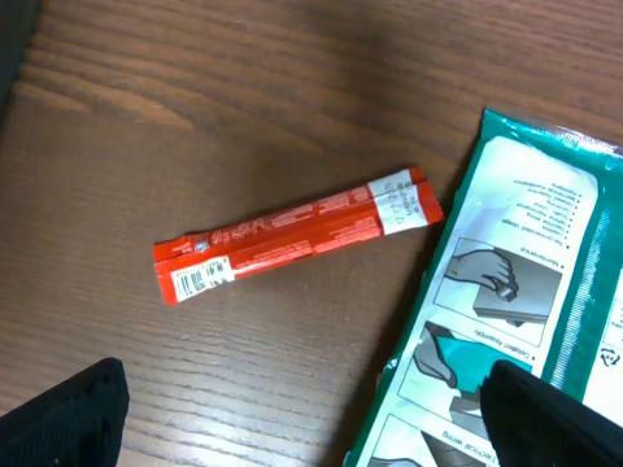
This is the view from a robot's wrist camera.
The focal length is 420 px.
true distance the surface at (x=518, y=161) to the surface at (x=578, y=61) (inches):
3.4
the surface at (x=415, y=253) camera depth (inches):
9.4
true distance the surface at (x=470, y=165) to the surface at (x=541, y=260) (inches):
2.4
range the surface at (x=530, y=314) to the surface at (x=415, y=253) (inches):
2.5
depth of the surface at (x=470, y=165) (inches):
9.2
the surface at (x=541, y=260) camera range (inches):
8.2
